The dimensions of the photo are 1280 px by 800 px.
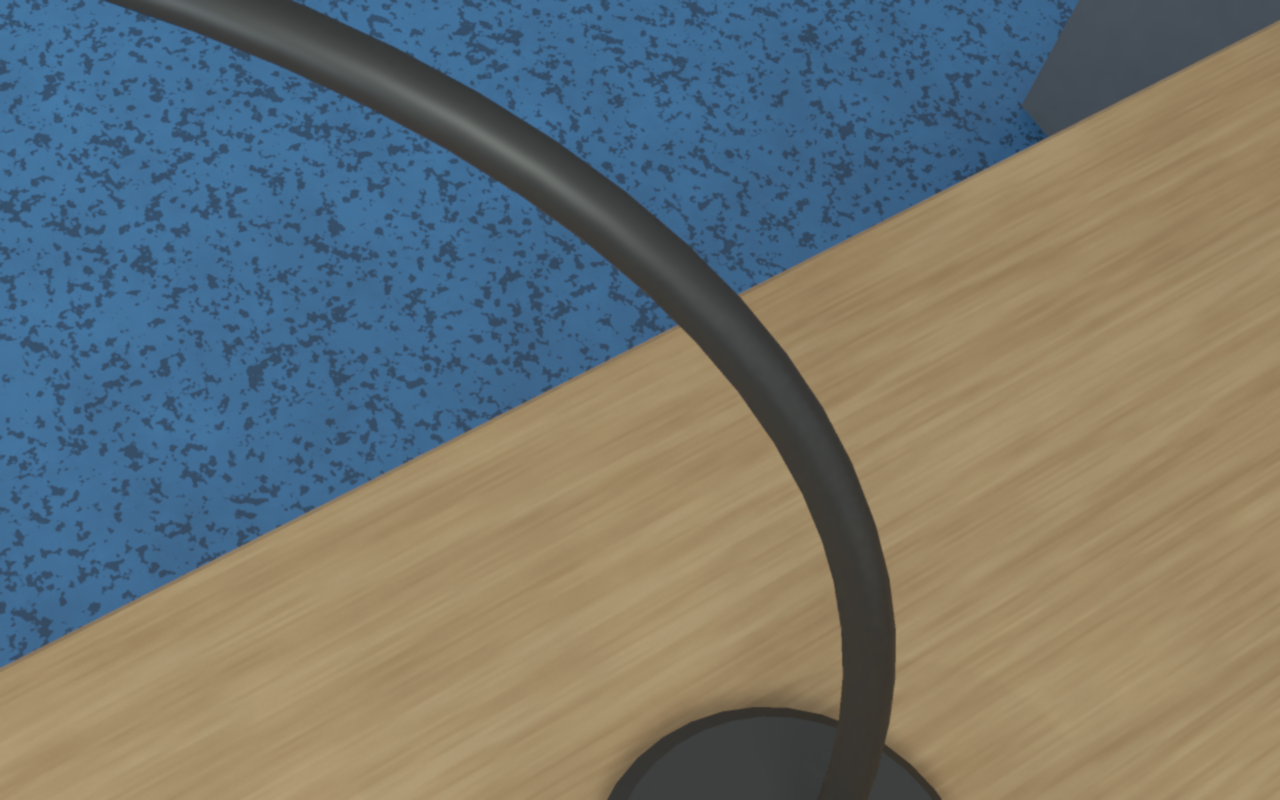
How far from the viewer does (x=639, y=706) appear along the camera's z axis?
64.3 cm

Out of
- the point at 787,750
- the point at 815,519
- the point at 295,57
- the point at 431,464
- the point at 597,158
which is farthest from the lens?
the point at 597,158

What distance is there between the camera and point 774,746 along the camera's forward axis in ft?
2.050

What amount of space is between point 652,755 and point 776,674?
0.055 m

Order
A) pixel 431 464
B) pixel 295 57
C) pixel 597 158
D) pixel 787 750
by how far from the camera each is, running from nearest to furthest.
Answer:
pixel 295 57 → pixel 787 750 → pixel 431 464 → pixel 597 158

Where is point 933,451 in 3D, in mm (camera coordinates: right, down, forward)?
(92, 16, 705)

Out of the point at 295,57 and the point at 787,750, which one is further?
the point at 787,750

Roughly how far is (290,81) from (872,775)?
109.9 centimetres

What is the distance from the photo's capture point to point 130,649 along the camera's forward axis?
0.622 metres

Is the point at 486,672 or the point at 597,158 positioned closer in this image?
the point at 486,672

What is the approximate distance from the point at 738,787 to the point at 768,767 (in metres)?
0.011

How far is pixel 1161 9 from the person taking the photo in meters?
1.487

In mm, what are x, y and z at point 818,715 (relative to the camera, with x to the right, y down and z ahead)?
(50, 89, 637)

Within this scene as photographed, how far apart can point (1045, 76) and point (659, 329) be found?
354mm

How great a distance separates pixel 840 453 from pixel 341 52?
122mm

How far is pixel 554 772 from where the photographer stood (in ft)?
2.060

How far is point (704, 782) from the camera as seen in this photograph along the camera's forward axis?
615mm

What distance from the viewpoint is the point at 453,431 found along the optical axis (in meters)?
1.427

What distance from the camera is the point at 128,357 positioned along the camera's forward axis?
4.625ft

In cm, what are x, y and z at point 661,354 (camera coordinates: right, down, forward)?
(0.7, -1.4, 70.4)

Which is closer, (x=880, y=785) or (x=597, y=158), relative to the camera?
(x=880, y=785)

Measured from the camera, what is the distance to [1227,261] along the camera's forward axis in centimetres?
76.7

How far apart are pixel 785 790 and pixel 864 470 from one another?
12.0 centimetres
